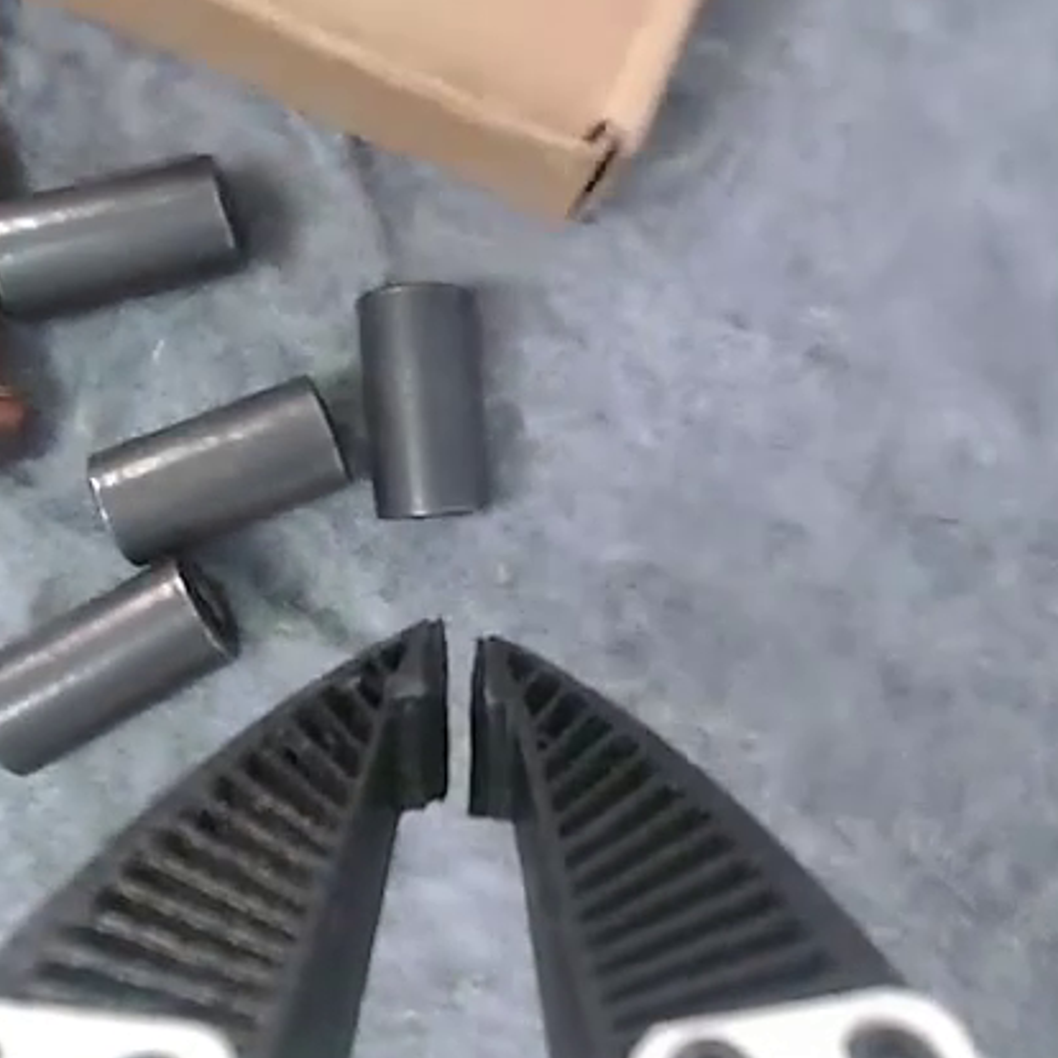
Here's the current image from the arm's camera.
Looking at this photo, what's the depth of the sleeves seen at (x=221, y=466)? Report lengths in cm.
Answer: ~16.4 centimetres.
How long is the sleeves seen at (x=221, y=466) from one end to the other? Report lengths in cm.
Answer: ~3.5 centimetres.
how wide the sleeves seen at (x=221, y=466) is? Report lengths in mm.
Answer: ~17 millimetres.
